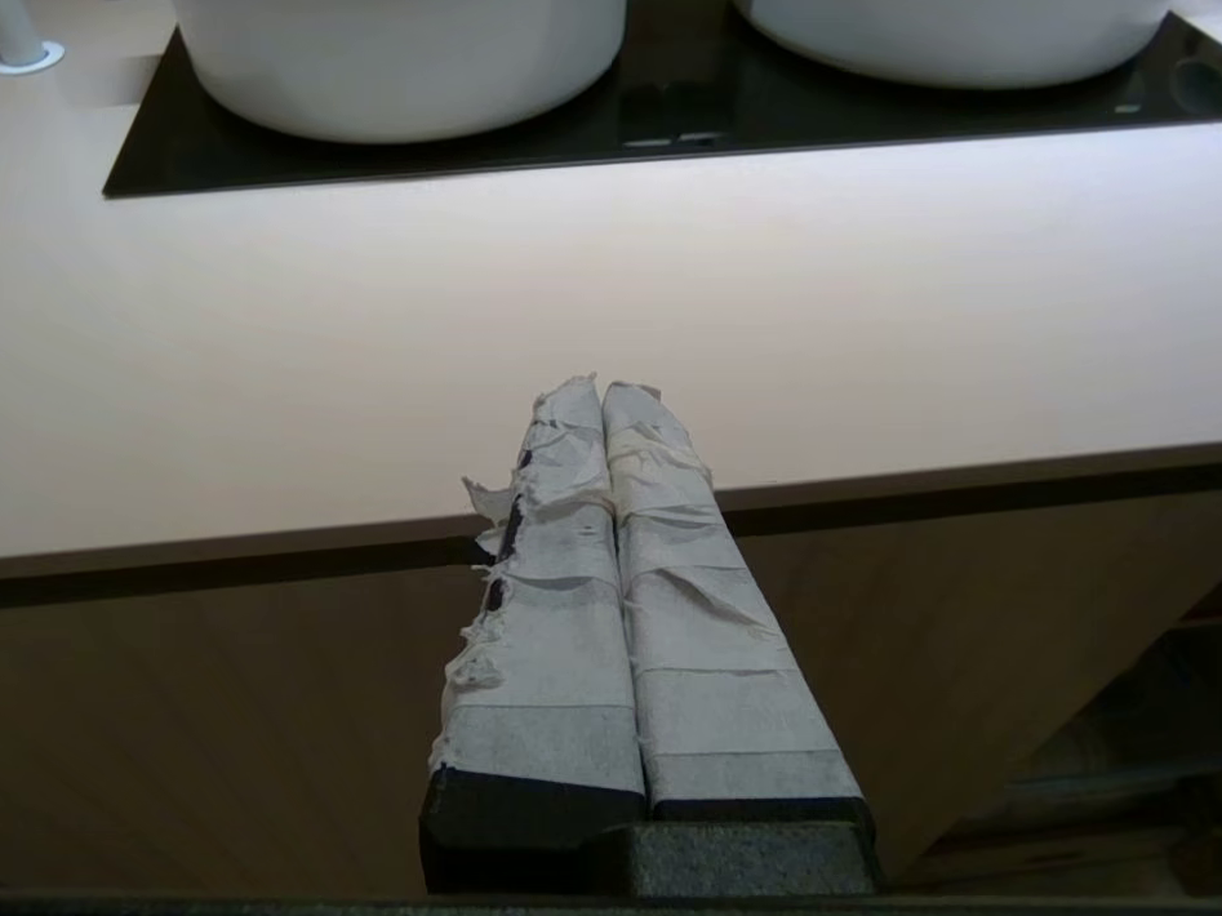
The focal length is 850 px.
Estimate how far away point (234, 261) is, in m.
0.478
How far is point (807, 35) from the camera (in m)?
0.605
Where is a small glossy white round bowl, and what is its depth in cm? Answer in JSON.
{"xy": [337, 62], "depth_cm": 50.3}
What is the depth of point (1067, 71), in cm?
57.3
